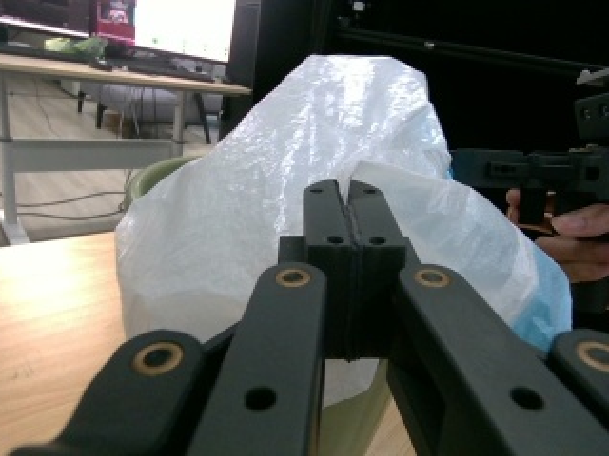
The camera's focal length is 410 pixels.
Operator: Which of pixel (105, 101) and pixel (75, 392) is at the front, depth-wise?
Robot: pixel (75, 392)
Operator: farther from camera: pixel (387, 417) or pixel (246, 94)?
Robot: pixel (246, 94)
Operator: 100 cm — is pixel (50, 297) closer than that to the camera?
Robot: yes
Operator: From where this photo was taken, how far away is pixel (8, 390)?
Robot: around 32.8 cm
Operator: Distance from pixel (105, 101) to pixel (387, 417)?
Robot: around 368.6 cm
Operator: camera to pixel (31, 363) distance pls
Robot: around 35.7 cm
